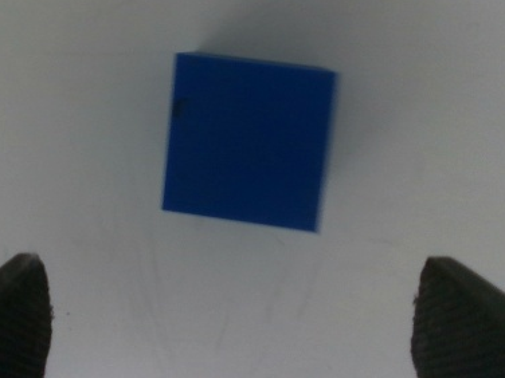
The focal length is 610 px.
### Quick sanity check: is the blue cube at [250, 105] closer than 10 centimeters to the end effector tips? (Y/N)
Y.

